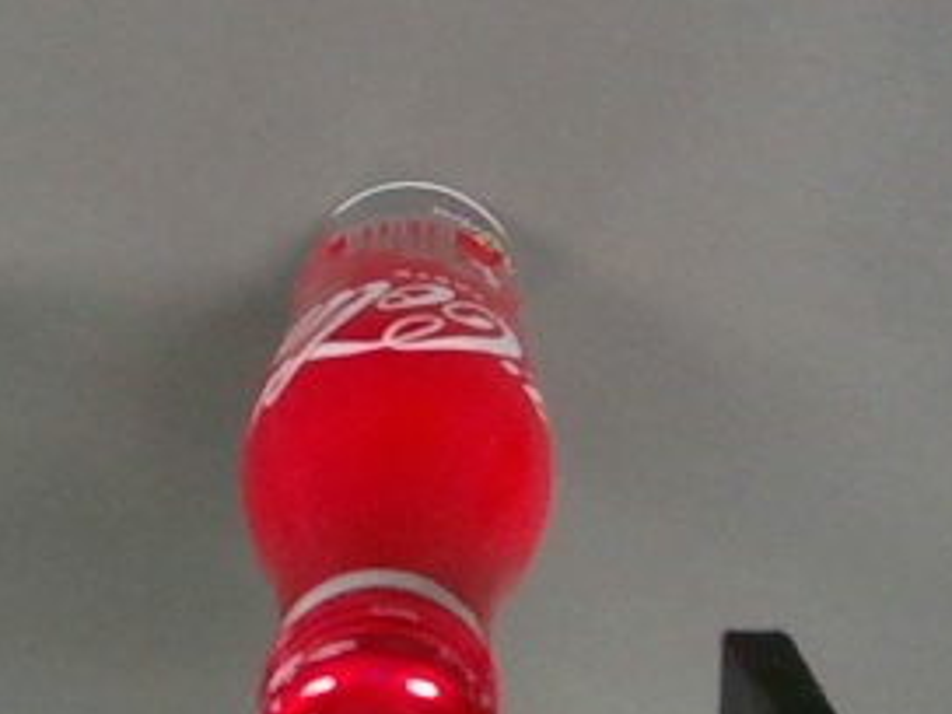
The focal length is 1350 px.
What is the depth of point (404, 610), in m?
0.163
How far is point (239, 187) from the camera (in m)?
0.323
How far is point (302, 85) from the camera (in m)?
0.317
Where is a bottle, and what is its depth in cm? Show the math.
Location: (397, 435)
Endpoints: (250, 525), (544, 525)
Size in the image = 544 - 250 = 294 px
Actual size: about 4.5 cm
Distance from the camera = focal length * actual size / size in the image = 1350 * 4.5 / 294 = 20.7 cm
